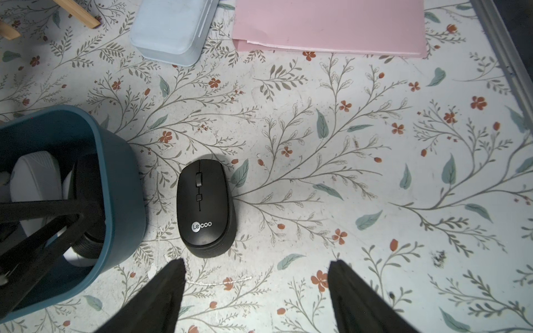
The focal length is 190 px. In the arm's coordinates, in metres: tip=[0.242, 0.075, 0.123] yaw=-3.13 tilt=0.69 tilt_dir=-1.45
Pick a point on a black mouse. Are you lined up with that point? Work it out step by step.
Black mouse: pixel (85, 178)
Spot straight below the gripper: (268, 236)
Offset right in the image ≈ -0.182 m
Offset up in the image ≈ 0.056 m
Image right, in the arm's axes = (cos(yaw), sin(yaw)) = (cos(-3.13), sin(-3.13)) = (-1.000, -0.012)
Image up, in the arm's axes = (-sin(yaw), cos(yaw)) = (0.012, -1.000)
Move = offset right × image right + offset up × image up = -0.182 × (-1.000, -0.012) + 0.056 × (0.012, -1.000) = (0.183, -0.054) m
New position = tip + move = (0.242, 0.075) + (0.183, -0.054) = (0.425, 0.021) m
Distance to move = √(0.183² + (-0.054)²) = 0.191 m
Lined up (within 0.02 m)? 0.191 ≥ 0.02, so no
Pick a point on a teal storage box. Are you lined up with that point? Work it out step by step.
Teal storage box: pixel (120, 188)
Spot straight below the gripper: (268, 236)
Offset right in the image ≈ -0.137 m
Offset up in the image ≈ 0.046 m
Image right, in the arm's axes = (cos(yaw), sin(yaw)) = (cos(-3.13), sin(-3.13)) = (-1.000, -0.012)
Image up, in the arm's axes = (-sin(yaw), cos(yaw)) = (0.012, -1.000)
Move = offset right × image right + offset up × image up = -0.137 × (-1.000, -0.012) + 0.046 × (0.012, -1.000) = (0.138, -0.044) m
New position = tip + move = (0.242, 0.075) + (0.138, -0.044) = (0.380, 0.031) m
Distance to move = √(0.138² + (-0.044)²) = 0.145 m
Lined up (within 0.02 m)? 0.145 ≥ 0.02, so no
